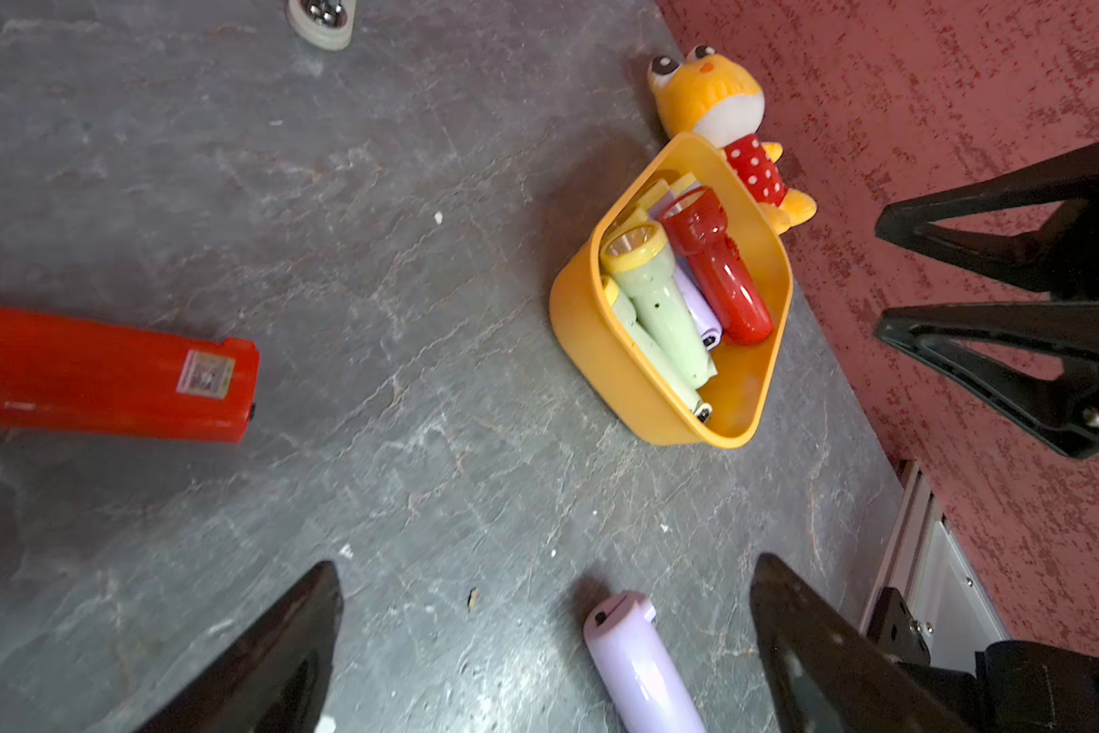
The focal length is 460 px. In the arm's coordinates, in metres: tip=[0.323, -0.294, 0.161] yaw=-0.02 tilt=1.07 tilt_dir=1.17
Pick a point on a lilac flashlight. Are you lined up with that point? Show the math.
Lilac flashlight: at (634, 664)
Spot straight below the gripper: (356, 578)
Gap right in the image: about 0.136 m
Gap up in the image: about -0.036 m
Image right, in the arm's axes = (cos(yaw), sin(yaw)) = (cos(-0.02), sin(-0.02)) = (1.000, -0.020)
Image up, in the arm's axes = (-sin(yaw), cos(yaw)) = (0.020, 1.000)
Move = gap right * image right + gap up * image up = 0.136 * (1.000, -0.020) + (-0.036) * (0.020, 1.000) = (0.135, -0.039) m
Target = tip + move = (0.323, -0.294) + (0.135, -0.039) = (0.458, -0.333) m
Length of the move = sqrt(0.135^2 + (-0.039)^2) = 0.141 m
Lined up (within 0.02 m)? 0.141 >= 0.02, so no
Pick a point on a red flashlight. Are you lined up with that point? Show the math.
Red flashlight: at (72, 367)
Spot straight below the gripper: (356, 578)
Gap right in the image: about -0.110 m
Gap up in the image: about 0.058 m
Image right, in the arm's axes = (cos(yaw), sin(yaw)) = (cos(-0.02), sin(-0.02)) = (1.000, -0.020)
Image up, in the arm's axes = (-sin(yaw), cos(yaw)) = (0.020, 1.000)
Move = gap right * image right + gap up * image up = -0.110 * (1.000, -0.020) + 0.058 * (0.020, 1.000) = (-0.109, 0.060) m
Target = tip + move = (0.323, -0.294) + (-0.109, 0.060) = (0.214, -0.234) m
Length of the move = sqrt((-0.109)^2 + 0.060^2) = 0.124 m
Lined up (within 0.02 m)? 0.124 >= 0.02, so no
